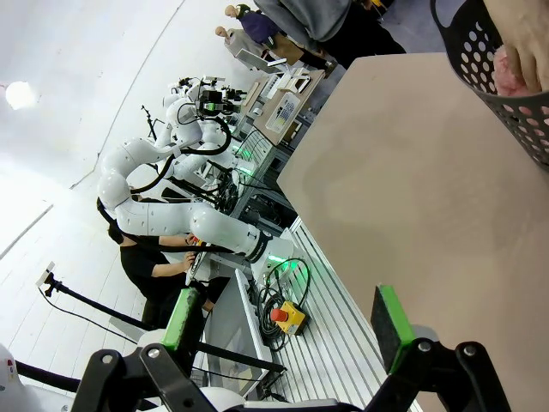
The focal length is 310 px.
20 cm: is the dark perforated basket near <481, 63> farther than that from the camera?

Yes

Tell me the distance from the camera to pixel <290, 184>. Give it in centimeters. Just the number.

109.3

Am I right that pixel <444, 226> is closer to the camera than pixel <91, 341>, or not?

Yes

